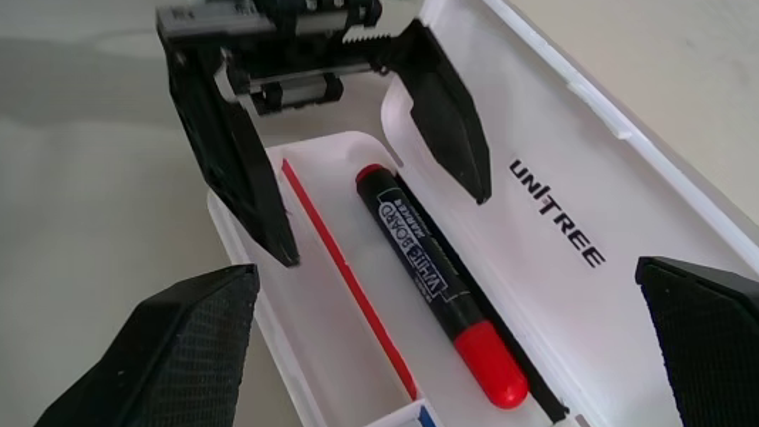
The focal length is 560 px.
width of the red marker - 18 millimetres.
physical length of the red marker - 129 millimetres.
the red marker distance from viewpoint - 221 millimetres.
